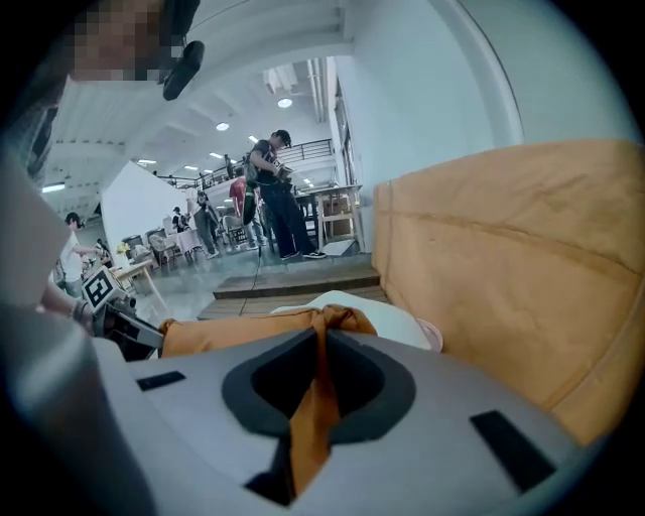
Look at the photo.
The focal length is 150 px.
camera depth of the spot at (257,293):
1434 mm
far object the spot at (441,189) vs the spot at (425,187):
the spot at (425,187)
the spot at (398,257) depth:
997 mm
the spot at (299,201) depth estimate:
2041 mm
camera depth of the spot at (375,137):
1195 mm
